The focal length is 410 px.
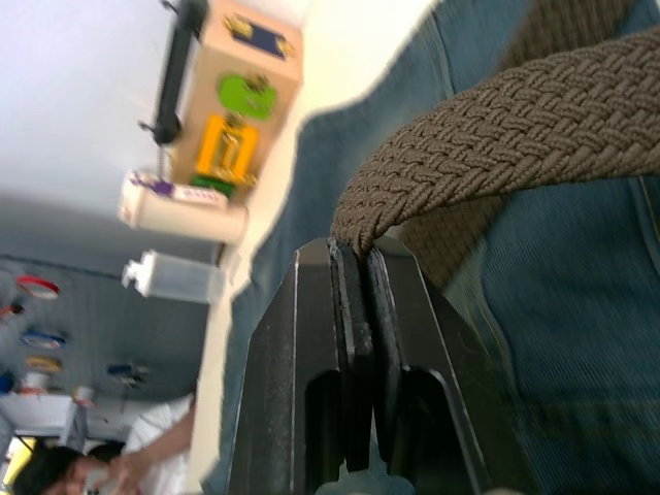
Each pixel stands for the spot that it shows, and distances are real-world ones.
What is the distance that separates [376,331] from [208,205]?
623mm

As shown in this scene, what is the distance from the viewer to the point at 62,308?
0.947 meters

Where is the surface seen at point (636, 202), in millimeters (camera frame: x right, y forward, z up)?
(81, 99, 9)

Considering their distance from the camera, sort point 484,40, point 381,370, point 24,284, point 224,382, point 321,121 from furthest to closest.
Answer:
point 24,284
point 224,382
point 321,121
point 484,40
point 381,370

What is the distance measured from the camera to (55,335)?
1.023m

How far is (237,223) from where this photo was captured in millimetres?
657

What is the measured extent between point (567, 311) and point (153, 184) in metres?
0.623

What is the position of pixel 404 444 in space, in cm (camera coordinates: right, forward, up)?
(1.2, 6.0, -3.2)

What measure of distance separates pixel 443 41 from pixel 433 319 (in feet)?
0.650

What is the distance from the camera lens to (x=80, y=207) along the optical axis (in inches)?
34.61

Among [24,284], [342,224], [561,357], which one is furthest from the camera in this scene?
[24,284]

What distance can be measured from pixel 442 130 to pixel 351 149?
22.3cm

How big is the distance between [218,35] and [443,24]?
387 mm

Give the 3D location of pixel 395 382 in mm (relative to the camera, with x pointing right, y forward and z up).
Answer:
(10, 57, -21)

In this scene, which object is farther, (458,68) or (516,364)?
(458,68)

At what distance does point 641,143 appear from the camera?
0.063 meters

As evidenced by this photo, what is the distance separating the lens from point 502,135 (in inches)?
2.85

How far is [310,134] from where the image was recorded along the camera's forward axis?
351 mm

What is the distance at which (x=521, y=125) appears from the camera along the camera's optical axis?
7.1cm

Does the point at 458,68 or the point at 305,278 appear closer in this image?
the point at 305,278

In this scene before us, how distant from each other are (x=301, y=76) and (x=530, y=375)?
18.00 inches

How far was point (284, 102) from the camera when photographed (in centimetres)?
54.2

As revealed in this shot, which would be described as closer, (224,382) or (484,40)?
(484,40)
